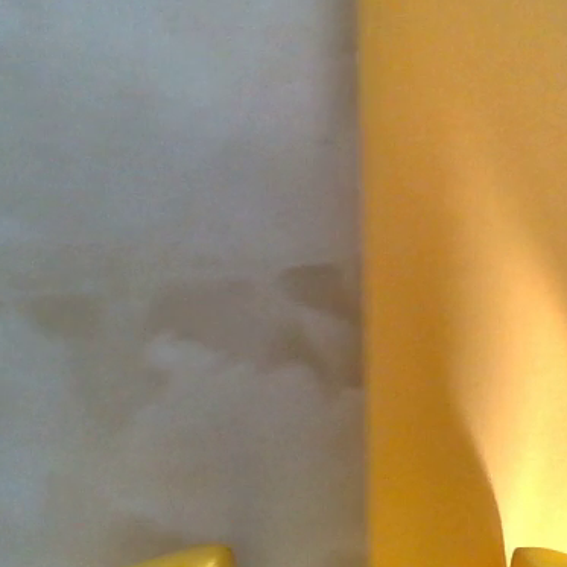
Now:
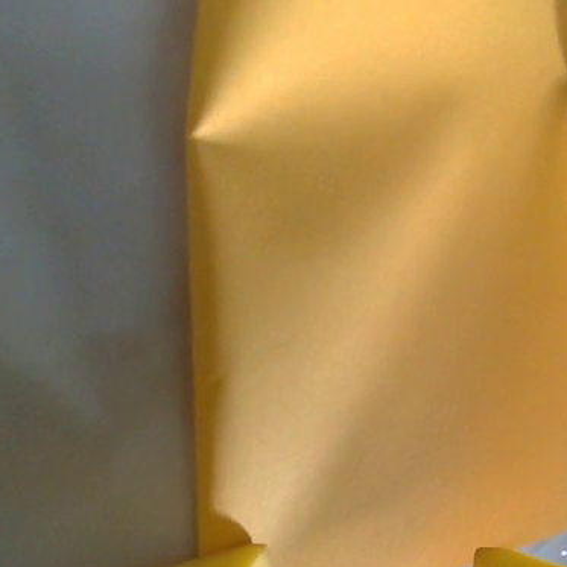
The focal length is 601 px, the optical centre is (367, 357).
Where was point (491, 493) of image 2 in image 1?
out of view
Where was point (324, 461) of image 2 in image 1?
out of view
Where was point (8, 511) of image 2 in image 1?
out of view
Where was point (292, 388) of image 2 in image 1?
out of view
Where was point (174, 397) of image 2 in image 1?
out of view
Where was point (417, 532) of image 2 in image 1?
out of view
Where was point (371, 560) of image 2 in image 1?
out of view
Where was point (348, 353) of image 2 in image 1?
out of view
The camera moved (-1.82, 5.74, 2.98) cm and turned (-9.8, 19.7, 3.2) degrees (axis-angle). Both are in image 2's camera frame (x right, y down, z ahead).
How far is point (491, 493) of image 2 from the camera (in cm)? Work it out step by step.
Same point in image 1: out of view, so can't triangulate
Depth by eye ≈ 12.5 cm
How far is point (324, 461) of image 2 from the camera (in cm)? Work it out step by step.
Same point in image 1: out of view, so can't triangulate
Depth by eye ≈ 9.7 cm
